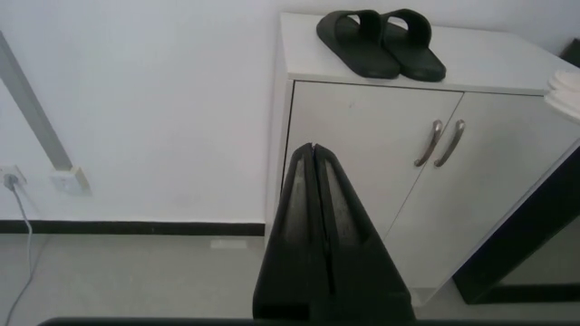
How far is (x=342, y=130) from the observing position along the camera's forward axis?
1.325ft

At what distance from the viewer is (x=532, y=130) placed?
1.455 ft

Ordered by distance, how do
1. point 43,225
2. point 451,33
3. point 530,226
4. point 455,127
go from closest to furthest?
point 455,127 → point 451,33 → point 530,226 → point 43,225

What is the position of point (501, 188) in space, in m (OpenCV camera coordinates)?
(0.388, 0.039, 0.533)

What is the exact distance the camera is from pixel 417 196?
525 mm

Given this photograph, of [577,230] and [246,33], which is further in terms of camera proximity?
[577,230]

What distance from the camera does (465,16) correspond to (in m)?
0.58

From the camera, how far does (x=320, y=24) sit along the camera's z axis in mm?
436

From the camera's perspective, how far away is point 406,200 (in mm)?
529

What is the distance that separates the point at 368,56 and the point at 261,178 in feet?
1.68

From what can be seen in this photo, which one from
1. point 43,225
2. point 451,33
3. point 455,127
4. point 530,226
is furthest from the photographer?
point 43,225

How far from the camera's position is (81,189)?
76.5cm

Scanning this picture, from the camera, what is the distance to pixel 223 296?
843 mm

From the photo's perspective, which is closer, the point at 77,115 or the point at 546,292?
the point at 77,115

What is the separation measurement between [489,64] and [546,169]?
9.11 inches

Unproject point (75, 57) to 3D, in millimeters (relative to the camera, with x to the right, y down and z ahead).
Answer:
(-418, -215, 571)

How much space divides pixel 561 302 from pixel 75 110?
4.955 ft

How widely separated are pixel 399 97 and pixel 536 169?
329mm

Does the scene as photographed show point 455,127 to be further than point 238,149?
No

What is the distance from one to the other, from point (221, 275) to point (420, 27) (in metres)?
0.80

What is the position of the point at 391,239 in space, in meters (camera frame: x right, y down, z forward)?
(0.214, 0.150, 0.613)

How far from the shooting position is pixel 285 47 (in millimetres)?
402

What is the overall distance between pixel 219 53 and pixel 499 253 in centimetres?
82.5
